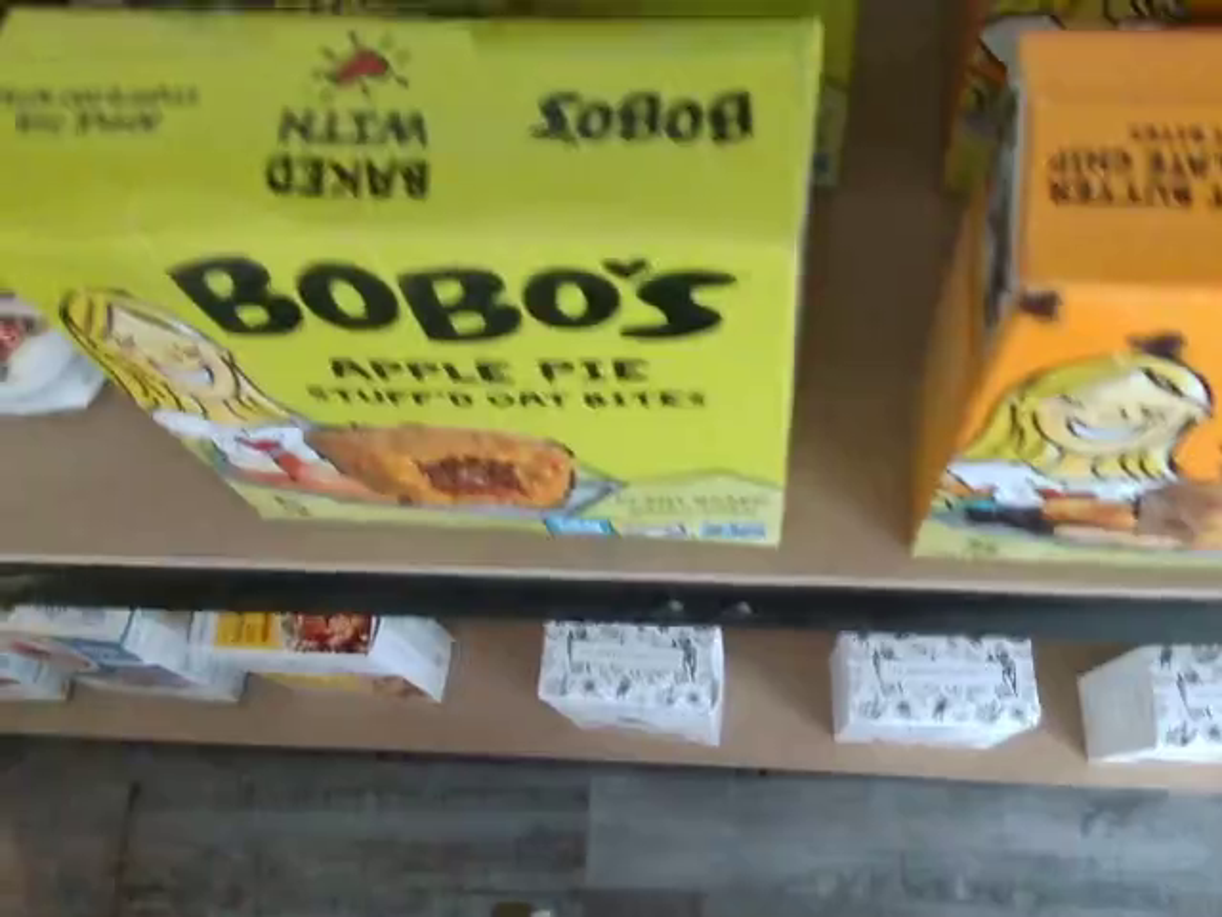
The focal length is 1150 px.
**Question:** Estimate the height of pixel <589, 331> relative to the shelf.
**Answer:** 124 mm

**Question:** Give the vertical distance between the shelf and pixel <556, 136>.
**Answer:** 155 mm

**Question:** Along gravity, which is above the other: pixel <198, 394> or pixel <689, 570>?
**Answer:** pixel <198, 394>

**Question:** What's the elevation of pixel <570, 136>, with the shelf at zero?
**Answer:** 155 mm

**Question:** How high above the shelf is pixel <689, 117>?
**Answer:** 155 mm

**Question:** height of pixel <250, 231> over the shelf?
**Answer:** 153 mm

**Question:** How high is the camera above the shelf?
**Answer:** 322 mm

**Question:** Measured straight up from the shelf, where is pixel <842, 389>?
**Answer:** 0 mm

